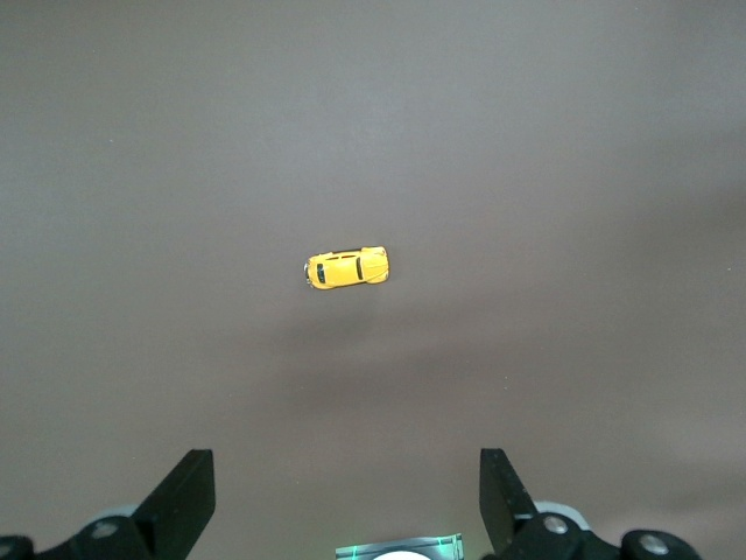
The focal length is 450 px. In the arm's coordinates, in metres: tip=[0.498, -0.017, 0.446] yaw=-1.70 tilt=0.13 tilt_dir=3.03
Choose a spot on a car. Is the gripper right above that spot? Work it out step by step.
Car: pixel (364, 265)
Where the gripper would land: (368, 262)
Error right in the picture ≈ -0.006 m
Error up in the picture ≈ -0.003 m
Picture right, in the arm's axes = (cos(yaw), sin(yaw)) = (cos(-1.70), sin(-1.70)) = (-0.129, -0.992)
Picture up, in the arm's axes = (-sin(yaw), cos(yaw)) = (0.992, -0.129)
Move = error right × picture right + error up × picture up = -0.006 × (-0.129, -0.992) + (-0.003) × (0.992, -0.129) = (-0.002, 0.006) m
Goal = tip + move = (0.498, -0.017) + (-0.002, 0.006) = (0.496, -0.011) m
Length of the move = √((-0.002)² + 0.006²) = 0.006 m
Lined up (within 0.02 m)? 0.006 < 0.02, so yes
